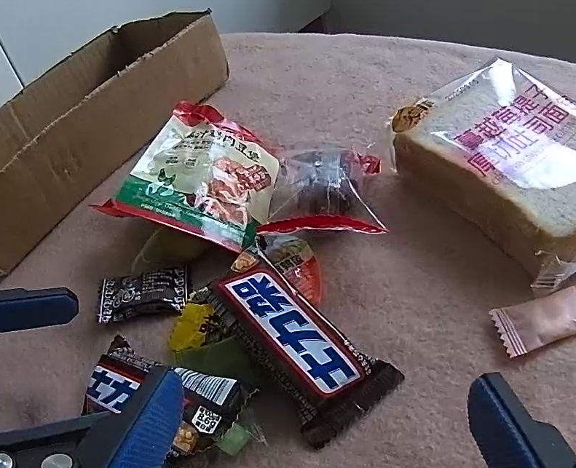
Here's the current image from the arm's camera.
Along the camera's viewing axis, the point at column 497, row 120 is 19 cm out.
From the lens, the point at column 221, row 290 is about 16 cm away.
Of the point at column 44, row 434 and the point at column 368, row 134, the one nearer the lens is the point at column 44, row 434.
The depth of the point at column 408, row 402 is 15 cm.
In camera coordinates, the point at column 155, row 299 has a depth of 20 cm.
From the viewpoint of this photo, the point at column 545, row 391 is 13 cm away.
